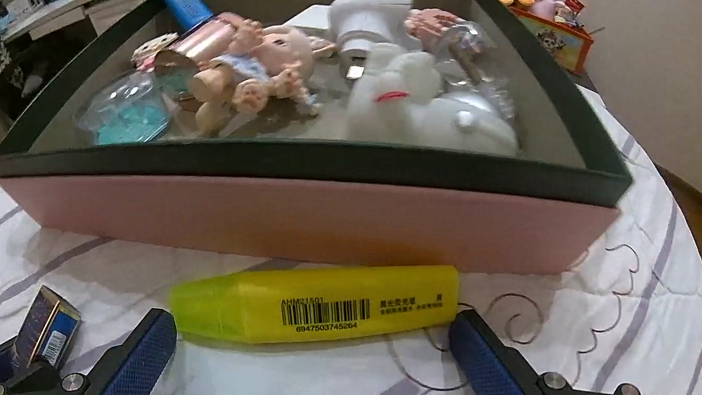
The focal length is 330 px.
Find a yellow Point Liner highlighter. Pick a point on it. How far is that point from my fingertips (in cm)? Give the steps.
Where the fingertips would meet: at (314, 310), depth: about 12.9 cm
Yellow Point Liner highlighter: at (304, 305), depth: about 10.1 cm
Ahead = object depth - fingertip depth = 10.1 - 12.9 = -2.8 cm
Right of the fingertips: about -0.3 cm
Down from the fingertips: about -1.0 cm
Distance = sqrt(ahead^2 + right^2 + down^2) = sqrt((-2.8)^2 + (-0.3)^2 + (-1.0)^2) = 3.0 cm
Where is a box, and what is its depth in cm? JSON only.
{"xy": [286, 198], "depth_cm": 9.3}
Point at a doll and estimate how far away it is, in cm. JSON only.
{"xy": [272, 62], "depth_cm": 15.2}
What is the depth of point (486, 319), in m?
0.105
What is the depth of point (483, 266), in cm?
11.0
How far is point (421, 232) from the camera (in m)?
0.097
